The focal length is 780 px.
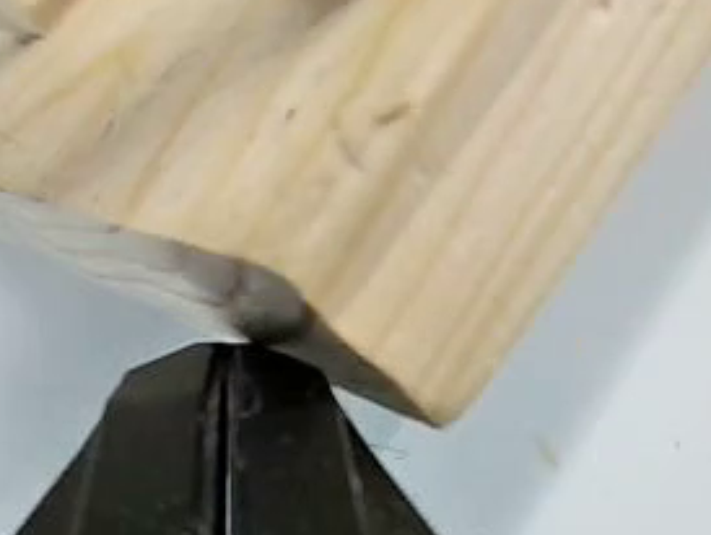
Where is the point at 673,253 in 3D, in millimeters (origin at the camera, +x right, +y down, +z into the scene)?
(75, -3, 207)

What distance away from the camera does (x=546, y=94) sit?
7.6 cm

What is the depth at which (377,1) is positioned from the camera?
0.079 meters

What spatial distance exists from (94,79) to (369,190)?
65 mm

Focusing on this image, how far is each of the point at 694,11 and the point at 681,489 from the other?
0.137m

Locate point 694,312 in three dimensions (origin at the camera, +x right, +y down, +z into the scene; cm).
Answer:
(7.9, 1.1, 20.4)

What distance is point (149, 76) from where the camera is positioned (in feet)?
0.333

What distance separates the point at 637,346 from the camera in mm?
198

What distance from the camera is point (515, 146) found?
7.5cm

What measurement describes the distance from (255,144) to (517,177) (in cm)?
2.4

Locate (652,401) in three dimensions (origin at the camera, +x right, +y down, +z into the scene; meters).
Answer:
(0.067, 0.031, 0.196)

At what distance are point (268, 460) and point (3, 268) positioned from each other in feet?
0.388

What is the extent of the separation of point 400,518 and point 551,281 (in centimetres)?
2.8

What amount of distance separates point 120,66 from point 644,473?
5.82 inches

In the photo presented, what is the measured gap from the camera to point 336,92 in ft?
0.245

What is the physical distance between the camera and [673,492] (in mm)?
192

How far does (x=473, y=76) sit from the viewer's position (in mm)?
73

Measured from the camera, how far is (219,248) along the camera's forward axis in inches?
2.80
